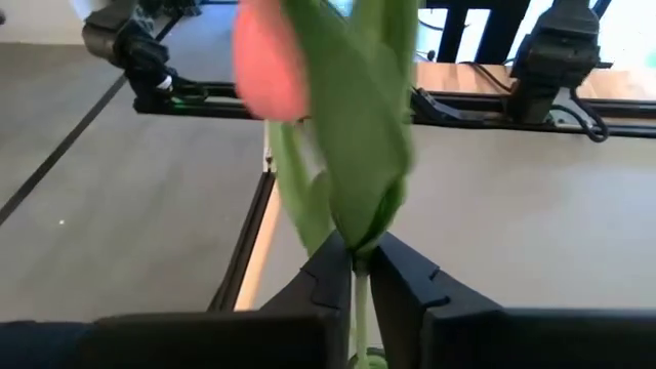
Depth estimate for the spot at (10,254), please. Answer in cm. Approx. 137.2 cm.
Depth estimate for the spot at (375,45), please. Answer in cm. Approx. 7.1 cm.
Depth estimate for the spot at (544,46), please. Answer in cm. Approx. 39.6 cm.
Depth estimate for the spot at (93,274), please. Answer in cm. Approx. 129.9 cm.
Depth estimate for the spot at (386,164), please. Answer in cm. Approx. 8.0 cm.
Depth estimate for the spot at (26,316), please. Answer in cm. Approx. 121.0 cm.
